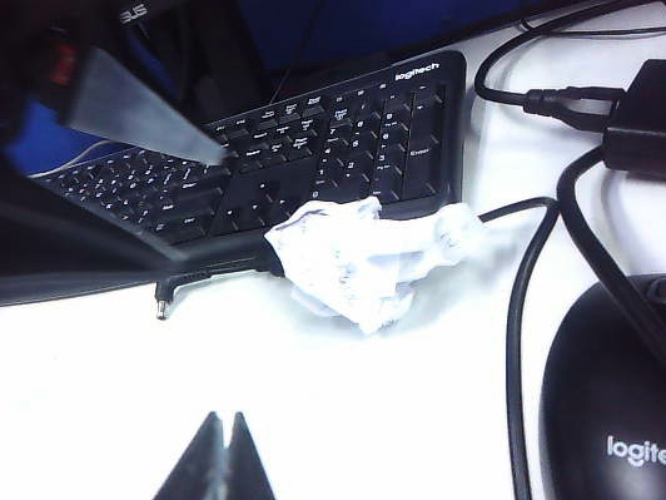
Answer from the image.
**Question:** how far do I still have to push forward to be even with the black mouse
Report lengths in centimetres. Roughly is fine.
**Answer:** Around 4 centimetres.

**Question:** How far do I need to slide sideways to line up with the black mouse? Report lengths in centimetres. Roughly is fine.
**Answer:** Right by 9 centimetres.

